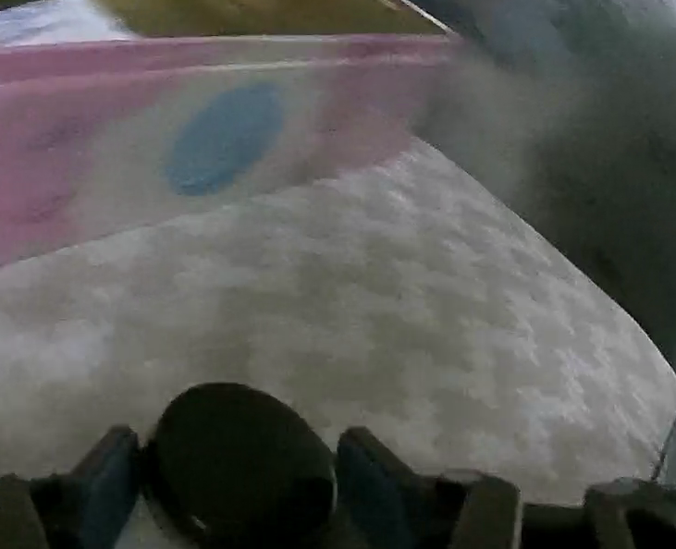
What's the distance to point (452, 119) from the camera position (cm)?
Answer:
Looks like 50.4 cm.
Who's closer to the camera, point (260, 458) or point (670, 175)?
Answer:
That's point (260, 458).
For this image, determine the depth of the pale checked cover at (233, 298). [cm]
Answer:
It's about 20.9 cm away.
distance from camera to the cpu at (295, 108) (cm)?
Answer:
No cpu in view, so I can't say.
